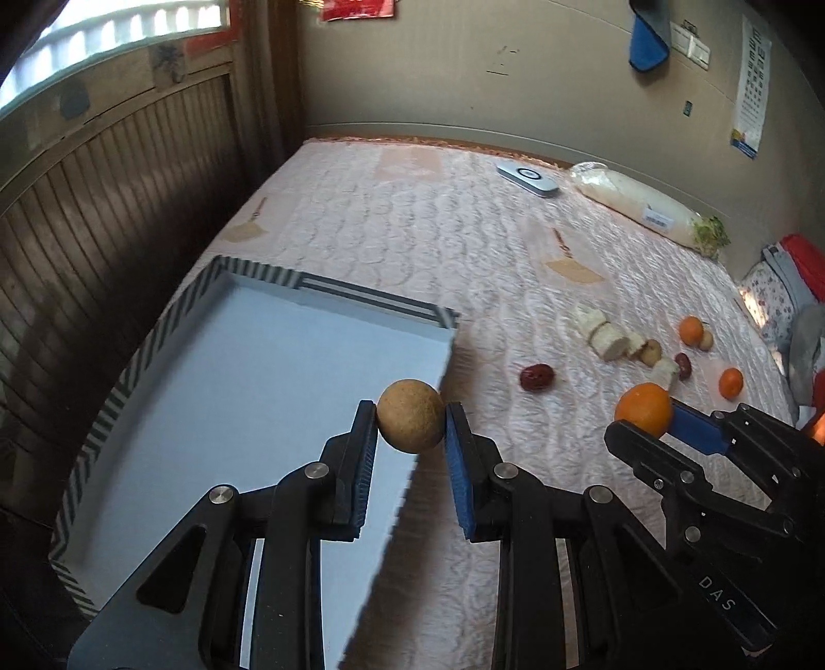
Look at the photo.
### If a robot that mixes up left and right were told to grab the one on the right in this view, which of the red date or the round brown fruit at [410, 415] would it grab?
the round brown fruit

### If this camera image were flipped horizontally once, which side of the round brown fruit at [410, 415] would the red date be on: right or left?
left

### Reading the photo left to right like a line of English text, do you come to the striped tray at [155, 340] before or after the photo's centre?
before

